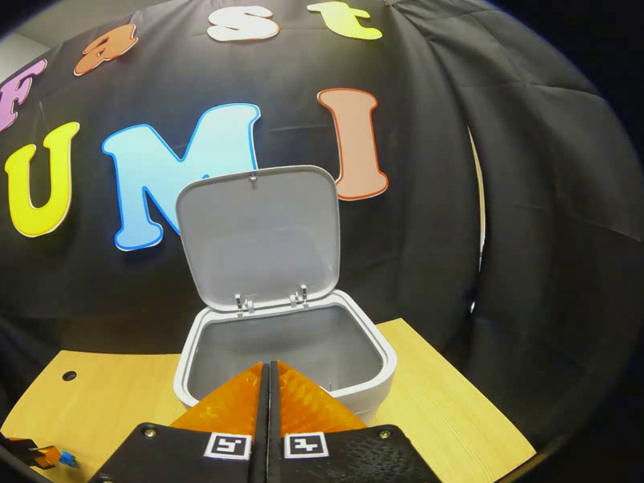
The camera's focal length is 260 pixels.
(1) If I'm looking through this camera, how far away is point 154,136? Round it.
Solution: I'd estimate 40 centimeters.
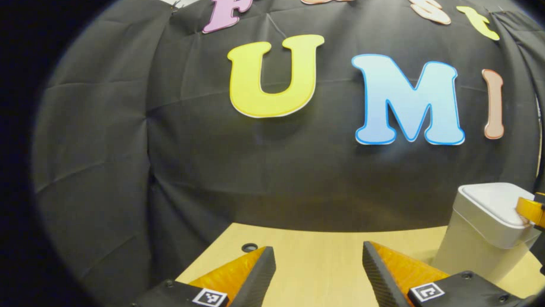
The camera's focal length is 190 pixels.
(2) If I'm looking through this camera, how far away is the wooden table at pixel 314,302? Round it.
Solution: I'd estimate 31 centimeters.
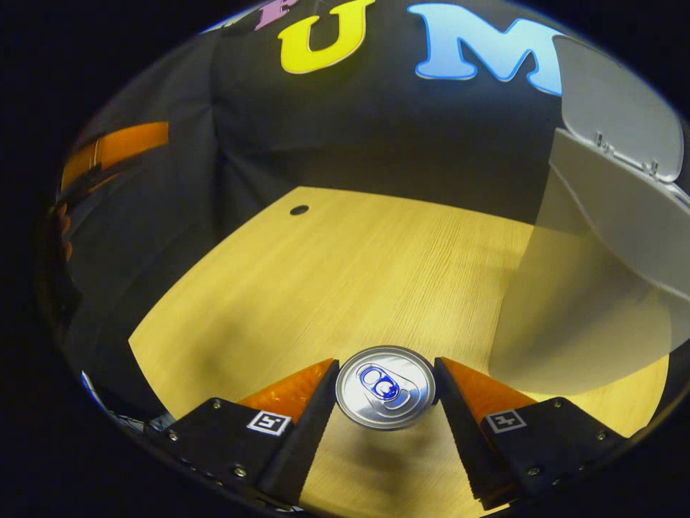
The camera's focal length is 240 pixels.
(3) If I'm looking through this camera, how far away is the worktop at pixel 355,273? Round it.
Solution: I'd estimate 40 centimeters.
